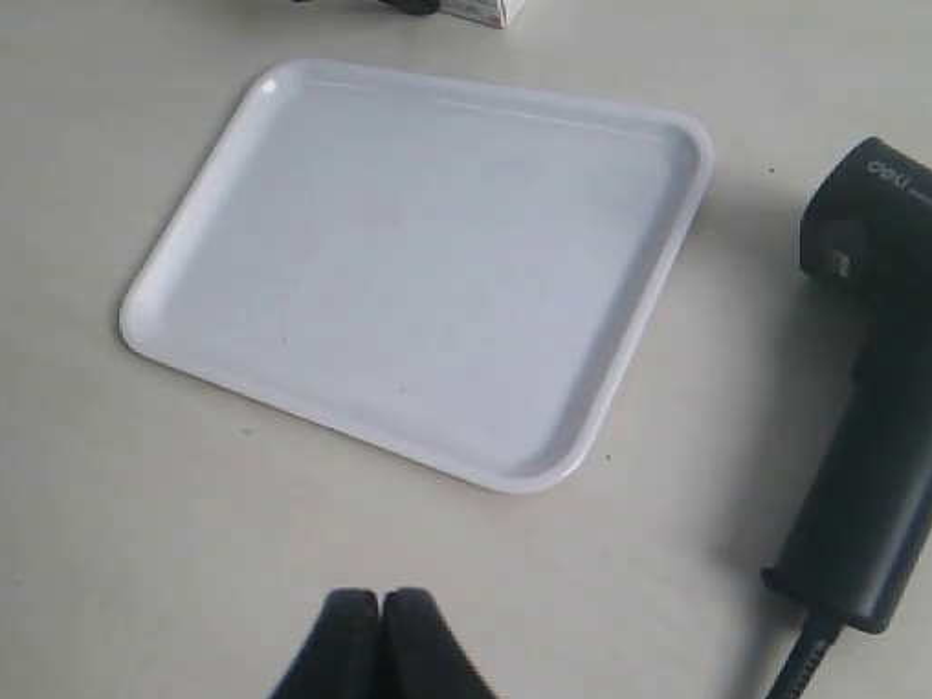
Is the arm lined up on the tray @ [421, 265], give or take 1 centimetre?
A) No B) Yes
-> A)
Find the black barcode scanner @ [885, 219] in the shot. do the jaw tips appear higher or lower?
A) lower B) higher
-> A)
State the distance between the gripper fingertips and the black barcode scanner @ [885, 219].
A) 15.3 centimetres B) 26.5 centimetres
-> B)
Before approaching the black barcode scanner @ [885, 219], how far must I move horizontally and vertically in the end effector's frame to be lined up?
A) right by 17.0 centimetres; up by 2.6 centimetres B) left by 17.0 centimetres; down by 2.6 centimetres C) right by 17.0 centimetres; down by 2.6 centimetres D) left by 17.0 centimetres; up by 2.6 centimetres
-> A)
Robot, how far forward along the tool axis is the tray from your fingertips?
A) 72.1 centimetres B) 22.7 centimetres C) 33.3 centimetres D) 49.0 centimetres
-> C)
